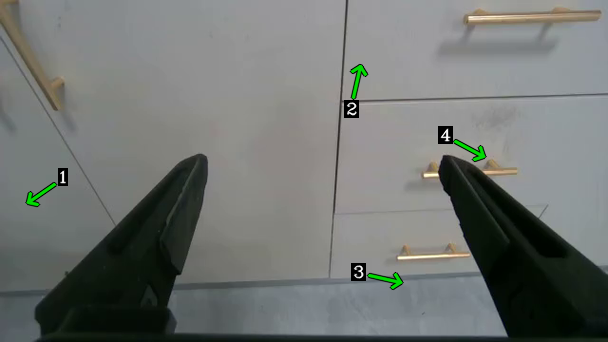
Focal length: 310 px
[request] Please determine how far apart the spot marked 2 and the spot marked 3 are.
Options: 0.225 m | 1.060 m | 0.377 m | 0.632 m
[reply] 0.632 m
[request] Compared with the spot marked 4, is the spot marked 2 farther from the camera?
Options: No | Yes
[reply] No
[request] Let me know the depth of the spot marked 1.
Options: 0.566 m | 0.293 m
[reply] 0.566 m
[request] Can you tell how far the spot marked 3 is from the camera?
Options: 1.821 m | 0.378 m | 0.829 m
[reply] 0.829 m
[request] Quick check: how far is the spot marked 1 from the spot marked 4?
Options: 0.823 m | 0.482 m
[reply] 0.823 m
